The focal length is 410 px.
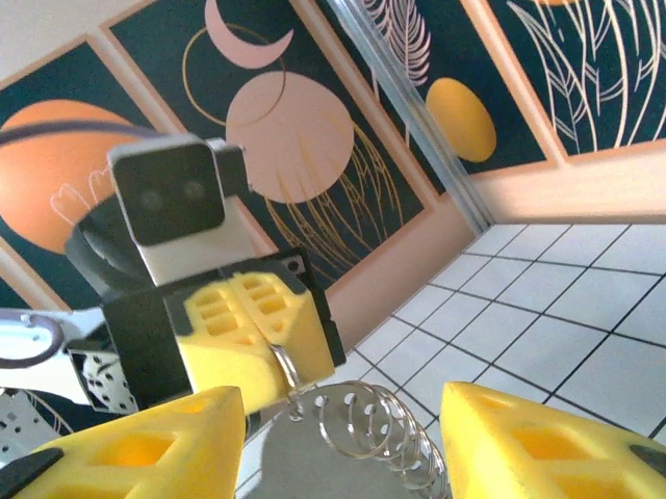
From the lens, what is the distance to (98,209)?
9.40 inches

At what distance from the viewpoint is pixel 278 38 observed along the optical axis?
78.1 cm

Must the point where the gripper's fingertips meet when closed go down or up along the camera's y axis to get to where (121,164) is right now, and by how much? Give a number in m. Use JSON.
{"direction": "up", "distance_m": 0.070}

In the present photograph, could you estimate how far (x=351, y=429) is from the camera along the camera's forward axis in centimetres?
11.7

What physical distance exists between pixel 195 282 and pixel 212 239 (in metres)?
0.022

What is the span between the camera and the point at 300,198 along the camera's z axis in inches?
32.08

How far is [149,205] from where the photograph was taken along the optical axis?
17.6 cm

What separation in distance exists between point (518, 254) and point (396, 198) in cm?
27.3

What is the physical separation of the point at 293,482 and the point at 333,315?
73.6 cm

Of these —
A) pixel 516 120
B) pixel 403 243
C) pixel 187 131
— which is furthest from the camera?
pixel 403 243

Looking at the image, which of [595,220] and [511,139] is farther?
[511,139]

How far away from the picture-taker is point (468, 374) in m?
0.542

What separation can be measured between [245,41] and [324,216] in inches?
14.22

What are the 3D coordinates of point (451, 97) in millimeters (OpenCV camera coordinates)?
(220, -292, 761)

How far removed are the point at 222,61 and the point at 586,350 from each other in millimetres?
736

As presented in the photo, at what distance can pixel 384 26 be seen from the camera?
2.567 ft

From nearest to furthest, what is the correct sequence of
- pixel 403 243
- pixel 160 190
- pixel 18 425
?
pixel 160 190, pixel 18 425, pixel 403 243

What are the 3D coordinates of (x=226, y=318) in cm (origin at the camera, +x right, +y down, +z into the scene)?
(-3.8, 2.3, 14.8)

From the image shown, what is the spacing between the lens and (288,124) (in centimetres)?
79.9

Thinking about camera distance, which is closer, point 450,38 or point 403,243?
point 450,38

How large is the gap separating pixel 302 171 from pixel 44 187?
447 millimetres

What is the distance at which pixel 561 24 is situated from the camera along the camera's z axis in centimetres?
51.2

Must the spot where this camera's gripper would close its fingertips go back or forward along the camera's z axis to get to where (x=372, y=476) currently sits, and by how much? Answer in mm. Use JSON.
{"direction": "forward", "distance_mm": 17}

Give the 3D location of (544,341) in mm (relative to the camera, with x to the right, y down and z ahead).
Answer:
(263, 109, 507)

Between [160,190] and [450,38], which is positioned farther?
[450,38]

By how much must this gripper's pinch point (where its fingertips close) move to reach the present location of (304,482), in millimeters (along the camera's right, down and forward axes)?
(-10, 27, 16)

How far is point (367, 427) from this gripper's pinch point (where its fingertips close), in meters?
0.029
